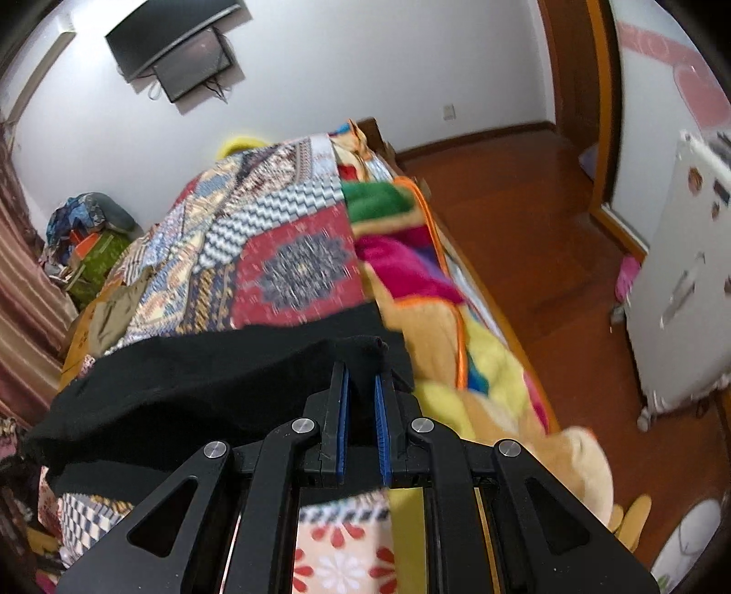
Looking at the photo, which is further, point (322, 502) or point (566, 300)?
point (566, 300)

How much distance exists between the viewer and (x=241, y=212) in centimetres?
45.9

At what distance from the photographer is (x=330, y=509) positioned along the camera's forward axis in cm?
14.2

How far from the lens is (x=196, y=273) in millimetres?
386

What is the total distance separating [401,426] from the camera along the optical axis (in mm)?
76

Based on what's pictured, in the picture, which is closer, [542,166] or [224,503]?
[224,503]

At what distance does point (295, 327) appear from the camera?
262 millimetres

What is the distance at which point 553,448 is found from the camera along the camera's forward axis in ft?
0.53

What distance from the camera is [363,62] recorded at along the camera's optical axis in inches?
43.13

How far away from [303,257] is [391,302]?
12.4 centimetres

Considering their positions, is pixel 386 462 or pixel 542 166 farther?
pixel 542 166

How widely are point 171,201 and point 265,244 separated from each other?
1595 mm

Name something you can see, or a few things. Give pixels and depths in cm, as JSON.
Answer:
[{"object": "wooden floor", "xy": [548, 256], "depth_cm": 85.7}]

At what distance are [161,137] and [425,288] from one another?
1.73 meters

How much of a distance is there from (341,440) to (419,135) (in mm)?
1812

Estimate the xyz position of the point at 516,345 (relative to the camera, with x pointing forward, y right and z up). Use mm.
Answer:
(343, 221, -58)

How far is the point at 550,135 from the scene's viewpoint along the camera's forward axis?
4.473ft

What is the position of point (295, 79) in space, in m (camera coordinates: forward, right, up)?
(1.115, -0.321, 1.182)
